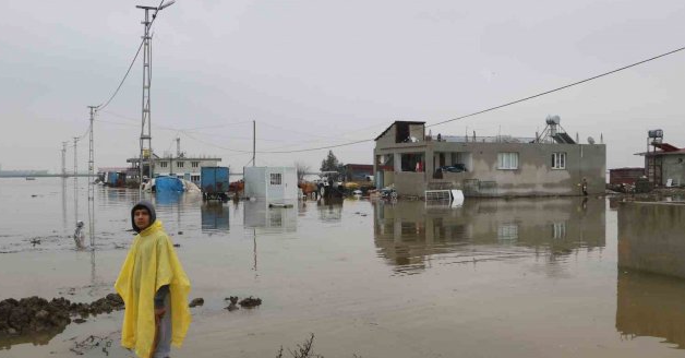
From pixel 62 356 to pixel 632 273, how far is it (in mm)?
9394

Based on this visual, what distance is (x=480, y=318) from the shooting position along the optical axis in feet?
26.0

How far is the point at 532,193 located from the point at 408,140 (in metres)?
9.83

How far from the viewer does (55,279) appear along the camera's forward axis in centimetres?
1070

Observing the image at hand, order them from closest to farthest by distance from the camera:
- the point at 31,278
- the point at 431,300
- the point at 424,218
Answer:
1. the point at 431,300
2. the point at 31,278
3. the point at 424,218

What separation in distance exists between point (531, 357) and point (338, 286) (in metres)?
4.32

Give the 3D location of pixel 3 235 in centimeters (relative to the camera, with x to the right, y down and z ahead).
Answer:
(-1078, 179, 1838)

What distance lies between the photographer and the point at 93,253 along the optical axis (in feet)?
46.7

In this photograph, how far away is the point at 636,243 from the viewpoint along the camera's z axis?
10748 millimetres

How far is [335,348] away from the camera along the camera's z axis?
21.8 feet

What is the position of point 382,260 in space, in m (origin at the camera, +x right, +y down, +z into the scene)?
(0.89, 1.81, 12.98)

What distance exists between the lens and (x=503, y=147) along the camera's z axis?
138 ft

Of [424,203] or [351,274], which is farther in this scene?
[424,203]

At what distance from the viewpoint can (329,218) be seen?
24.7 meters

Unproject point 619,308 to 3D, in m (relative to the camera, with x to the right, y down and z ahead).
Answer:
(3.95, 1.85, 8.38)

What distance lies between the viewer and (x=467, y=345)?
6734 mm

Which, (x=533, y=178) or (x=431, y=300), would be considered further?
(x=533, y=178)

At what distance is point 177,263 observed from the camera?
15.1 ft

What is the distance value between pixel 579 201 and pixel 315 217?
2015 cm

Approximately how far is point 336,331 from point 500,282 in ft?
13.6

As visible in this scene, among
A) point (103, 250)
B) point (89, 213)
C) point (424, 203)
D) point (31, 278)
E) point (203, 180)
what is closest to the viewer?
point (31, 278)

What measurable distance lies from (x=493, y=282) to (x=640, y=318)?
280 cm

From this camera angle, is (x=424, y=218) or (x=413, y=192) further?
(x=413, y=192)
